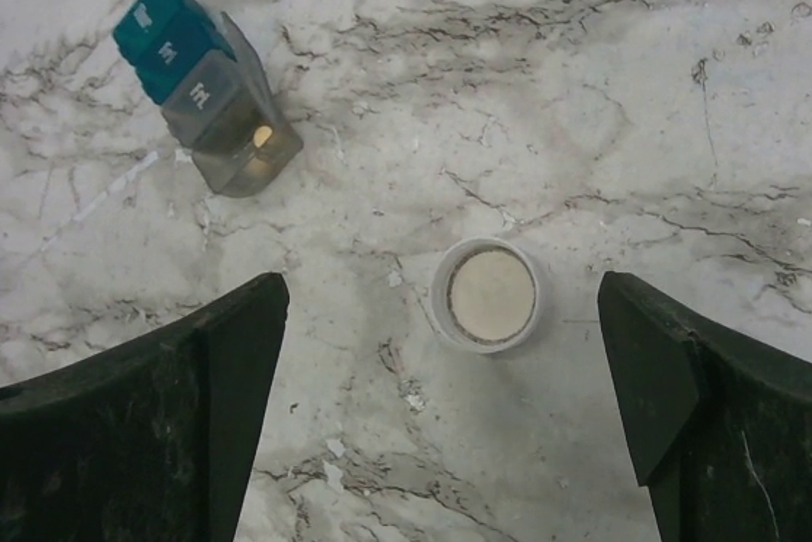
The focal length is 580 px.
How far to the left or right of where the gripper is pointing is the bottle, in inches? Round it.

4 to the left

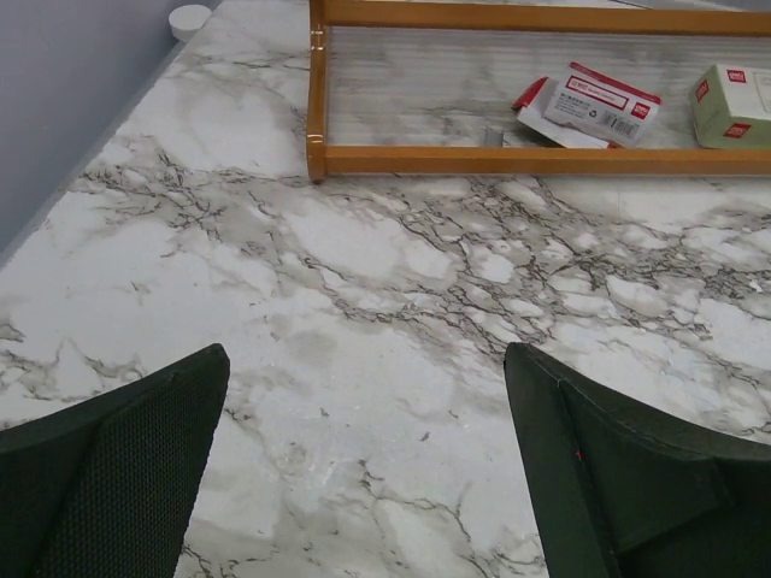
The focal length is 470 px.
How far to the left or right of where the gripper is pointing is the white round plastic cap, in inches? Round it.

7 to the left

